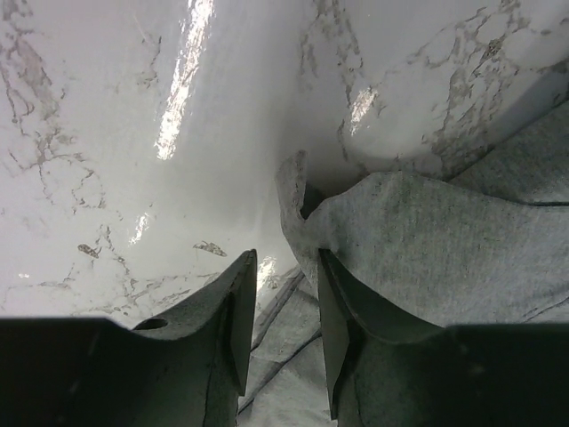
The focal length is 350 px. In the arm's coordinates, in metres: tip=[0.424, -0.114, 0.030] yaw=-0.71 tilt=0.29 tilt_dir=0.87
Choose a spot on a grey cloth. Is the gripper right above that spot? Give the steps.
Grey cloth: pixel (471, 248)
Going straight down, the gripper lands at: (286, 234)
Error right in the image ≈ 0.074 m
Error up in the image ≈ 0.009 m (as if seen from straight overhead; perspective puts the point's pixel below the landing spot)
Image right, in the arm's axes = (cos(yaw), sin(yaw)) = (cos(-0.71), sin(-0.71)) = (0.758, -0.652)
Image up, in the arm's axes = (-sin(yaw), cos(yaw)) = (0.652, 0.758)
Move = error right · image right + error up · image up = 0.074 · (0.758, -0.652) + 0.009 · (0.652, 0.758) = (0.062, -0.041) m
Goal = tip + move = (0.424, -0.114) + (0.062, -0.041) = (0.486, -0.155) m
Length of the move = √(0.062² + (-0.041)²) = 0.074 m
Lined up (within 0.02 m)? 0.074 ≥ 0.02, so no
